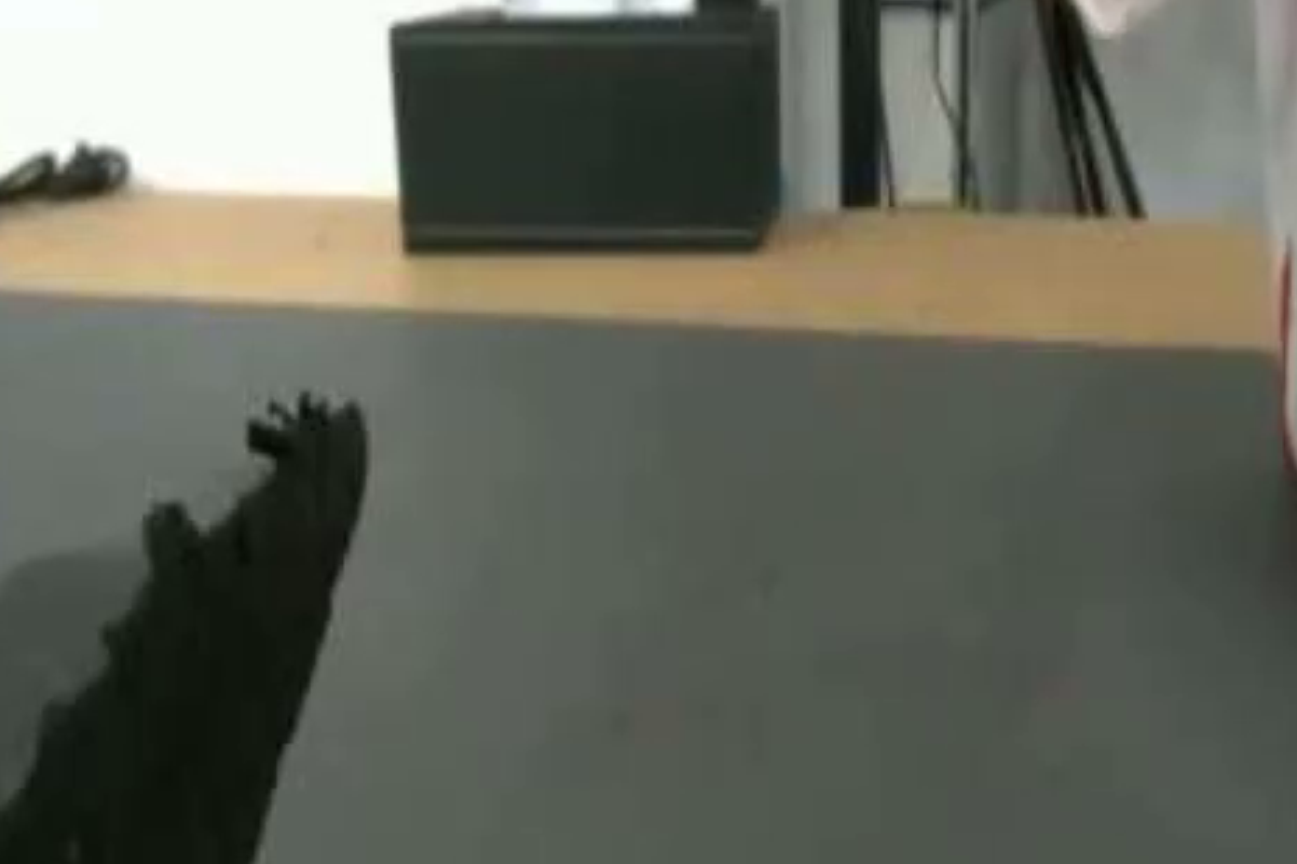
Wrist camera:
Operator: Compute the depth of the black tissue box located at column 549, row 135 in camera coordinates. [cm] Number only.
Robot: 73.7
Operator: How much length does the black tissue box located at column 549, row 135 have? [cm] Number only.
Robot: 20.9
